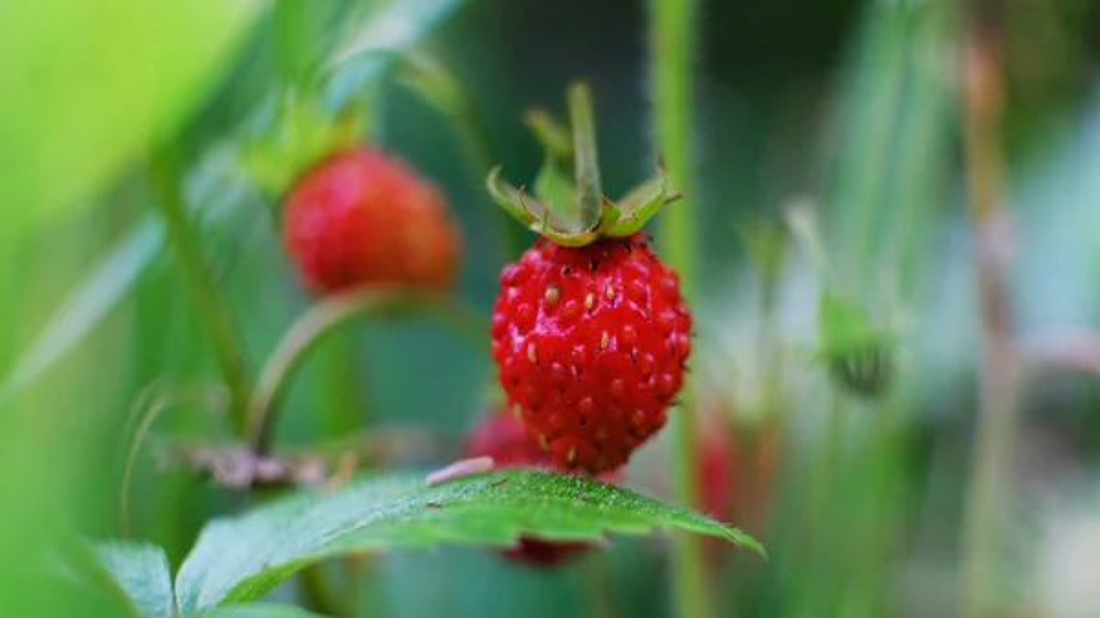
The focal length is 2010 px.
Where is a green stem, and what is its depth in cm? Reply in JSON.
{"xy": [202, 285], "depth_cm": 16.9}
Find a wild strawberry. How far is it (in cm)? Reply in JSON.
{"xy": [587, 314], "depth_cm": 12.5}
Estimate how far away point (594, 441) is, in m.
0.126
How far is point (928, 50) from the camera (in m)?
0.182
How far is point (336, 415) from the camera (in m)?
0.199
